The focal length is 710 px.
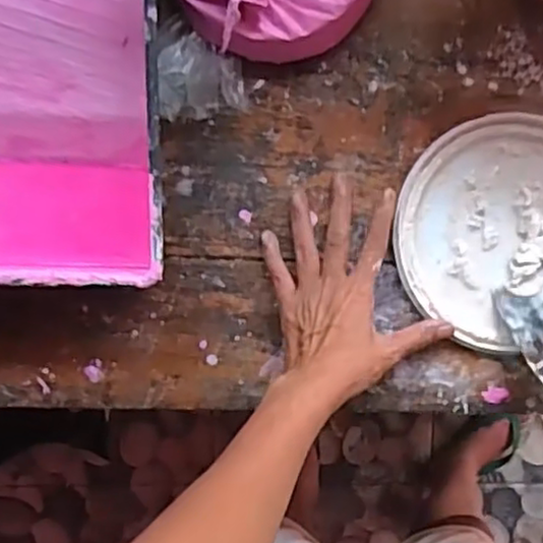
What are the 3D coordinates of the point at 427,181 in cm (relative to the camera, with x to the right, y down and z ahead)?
(12.1, -6.8, 55.6)

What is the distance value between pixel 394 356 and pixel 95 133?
26.5 cm

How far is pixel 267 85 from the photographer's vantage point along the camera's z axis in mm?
568

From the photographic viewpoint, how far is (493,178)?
560mm

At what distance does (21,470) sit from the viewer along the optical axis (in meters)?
1.28

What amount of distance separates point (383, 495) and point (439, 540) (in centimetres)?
52.7

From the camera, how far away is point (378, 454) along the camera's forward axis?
126.4 centimetres

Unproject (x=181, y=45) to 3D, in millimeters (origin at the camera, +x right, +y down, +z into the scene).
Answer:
(-64, -161, 551)

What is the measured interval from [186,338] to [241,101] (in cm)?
18.4

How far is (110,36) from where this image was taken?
0.52 metres

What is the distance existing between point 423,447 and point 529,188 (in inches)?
31.74

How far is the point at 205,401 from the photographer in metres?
0.56

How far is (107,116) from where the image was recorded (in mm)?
523

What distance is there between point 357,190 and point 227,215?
0.335 ft

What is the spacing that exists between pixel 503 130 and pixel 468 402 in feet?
0.70

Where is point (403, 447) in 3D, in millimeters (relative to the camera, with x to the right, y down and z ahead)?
(242, 324, 1264)

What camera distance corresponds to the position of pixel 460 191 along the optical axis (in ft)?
1.83

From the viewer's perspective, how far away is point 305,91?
568 millimetres
